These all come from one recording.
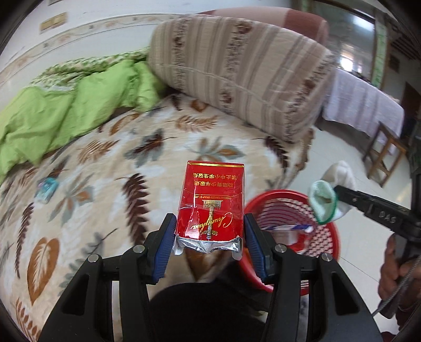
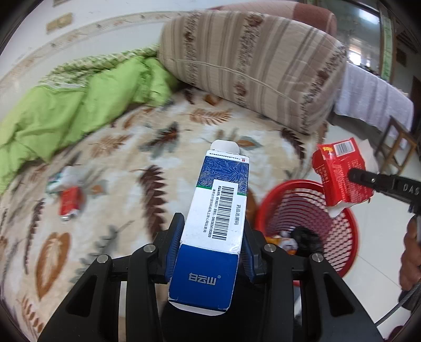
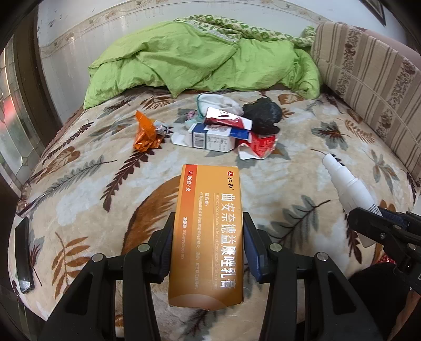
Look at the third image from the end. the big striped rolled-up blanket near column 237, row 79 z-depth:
17.1 inches
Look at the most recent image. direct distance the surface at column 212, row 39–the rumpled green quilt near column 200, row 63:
6.0 inches
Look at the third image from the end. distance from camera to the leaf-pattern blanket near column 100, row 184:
12.7 inches
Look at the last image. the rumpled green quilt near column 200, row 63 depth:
18.7 inches
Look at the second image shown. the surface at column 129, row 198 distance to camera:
11.3 inches
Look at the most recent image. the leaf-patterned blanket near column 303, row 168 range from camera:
10.0 inches
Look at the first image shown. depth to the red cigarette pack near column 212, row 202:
4.8 inches
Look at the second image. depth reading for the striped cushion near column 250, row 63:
15.8 inches
